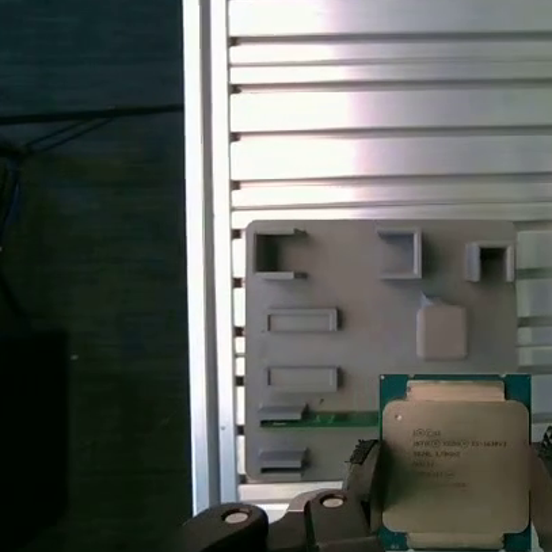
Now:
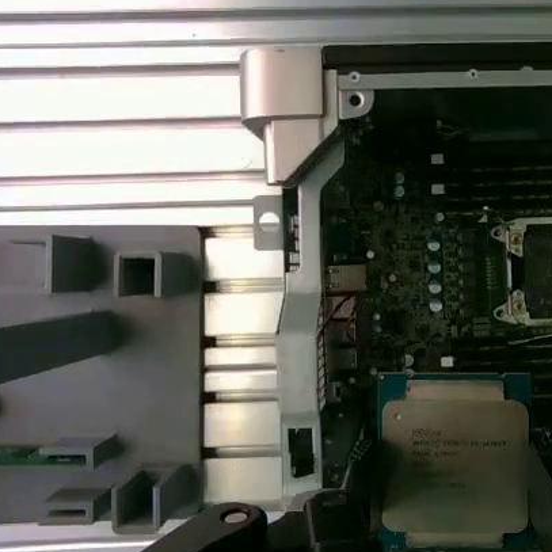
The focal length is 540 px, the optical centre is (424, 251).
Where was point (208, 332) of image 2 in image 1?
[520, 314]
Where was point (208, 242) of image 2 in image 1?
[519, 234]
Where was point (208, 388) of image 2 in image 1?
[521, 363]
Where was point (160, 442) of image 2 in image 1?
hidden
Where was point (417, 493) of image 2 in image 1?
moved
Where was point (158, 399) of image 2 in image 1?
[481, 372]
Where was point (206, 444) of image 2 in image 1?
hidden
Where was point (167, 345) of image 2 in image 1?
[489, 324]
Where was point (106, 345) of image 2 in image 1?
hidden
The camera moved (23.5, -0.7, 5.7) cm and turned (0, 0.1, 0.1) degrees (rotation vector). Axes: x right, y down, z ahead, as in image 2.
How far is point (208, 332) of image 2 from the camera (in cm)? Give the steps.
Match in image 1: (520, 314)
Lens distortion: small
Without the rotation = (520, 314) rotated by (0, -0.1, -0.1) degrees = (519, 314)
Disparity in x = 519 − 208 = 311 px
Pixels from centre = 519 − 424 = 95 px
Depth = (focal length × move right − pixels from centre × move ahead) / disparity = (540 × 23.5 − 95 × 5.7) / 311 = (12690 − 541.5) / 311 = 12148.5 / 311 = 39.1 cm
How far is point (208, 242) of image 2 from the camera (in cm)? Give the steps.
Match in image 1: (519, 234)
Lens distortion: small
Without the rotation = (519, 234) rotated by (0, -0.1, -0.1) degrees = (518, 234)
Disparity in x = 518 − 208 = 310 px
Pixels from centre = 518 − 424 = 94 px
Depth = (focal length × move right − pixels from centre × move ahead) / disparity = (540 × 23.5 − 94 × 5.7) / 310 = (12690 − 535.8) / 310 = 12154.2 / 310 = 39.2 cm
